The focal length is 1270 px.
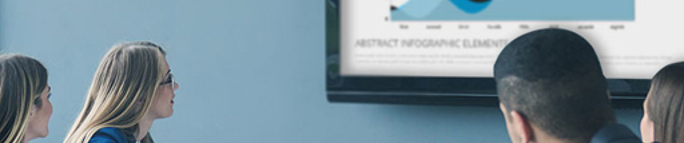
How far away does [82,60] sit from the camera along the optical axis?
457 cm

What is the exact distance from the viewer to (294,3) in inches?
172

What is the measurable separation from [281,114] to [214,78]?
0.27 meters

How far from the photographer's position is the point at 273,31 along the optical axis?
440 cm

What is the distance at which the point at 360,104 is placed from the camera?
4363mm

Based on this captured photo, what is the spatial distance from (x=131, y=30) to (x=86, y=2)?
0.21m

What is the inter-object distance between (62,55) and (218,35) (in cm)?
61

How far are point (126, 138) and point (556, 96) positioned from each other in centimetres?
167

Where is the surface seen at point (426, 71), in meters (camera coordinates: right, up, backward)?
(0.27, 0.00, -4.21)

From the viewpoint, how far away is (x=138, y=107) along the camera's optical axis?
11.0ft

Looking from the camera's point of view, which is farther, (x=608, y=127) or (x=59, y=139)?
(x=59, y=139)

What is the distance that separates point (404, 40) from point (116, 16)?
3.49 feet

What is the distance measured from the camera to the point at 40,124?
2.95 meters

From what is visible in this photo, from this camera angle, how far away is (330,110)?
173 inches

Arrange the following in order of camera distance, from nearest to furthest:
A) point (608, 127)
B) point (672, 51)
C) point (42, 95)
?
1. point (608, 127)
2. point (42, 95)
3. point (672, 51)

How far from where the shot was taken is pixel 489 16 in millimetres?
4163

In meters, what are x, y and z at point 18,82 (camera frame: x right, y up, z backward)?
(-0.72, -0.02, -2.78)

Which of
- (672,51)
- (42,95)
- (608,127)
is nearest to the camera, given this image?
(608,127)

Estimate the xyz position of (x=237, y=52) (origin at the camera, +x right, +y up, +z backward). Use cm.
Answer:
(-37, 7, -444)

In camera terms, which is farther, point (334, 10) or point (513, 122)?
point (334, 10)

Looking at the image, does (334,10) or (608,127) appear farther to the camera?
(334,10)

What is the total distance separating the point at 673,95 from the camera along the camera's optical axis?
2.64 metres

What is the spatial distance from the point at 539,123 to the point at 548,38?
0.12 metres
